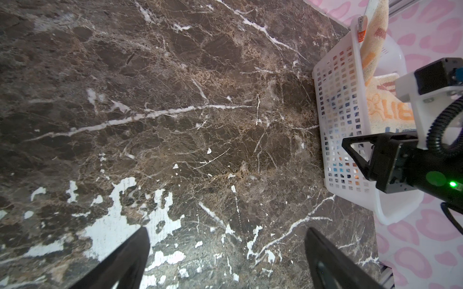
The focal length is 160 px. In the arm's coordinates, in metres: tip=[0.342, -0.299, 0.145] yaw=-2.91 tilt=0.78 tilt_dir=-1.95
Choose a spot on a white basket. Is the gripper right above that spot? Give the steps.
White basket: at (338, 75)
Going straight down, the gripper lands at: (171, 201)
Error right in the picture ≈ 0.291 m
Error up in the picture ≈ 0.207 m
Picture right, in the arm's axes = (cos(yaw), sin(yaw)) = (cos(-2.91), sin(-2.91)) = (-0.973, -0.230)
Picture up, in the arm's axes = (-sin(yaw), cos(yaw)) = (0.230, -0.973)
Move = error right × picture right + error up × picture up = 0.291 × (-0.973, -0.230) + 0.207 × (0.230, -0.973) = (-0.236, -0.268) m
Goal = tip + move = (0.342, -0.299) + (-0.236, -0.268) = (0.106, -0.567) m
Distance to move = √((-0.236)² + (-0.268)²) = 0.357 m
Lined up (within 0.02 m)? 0.357 ≥ 0.02, so no
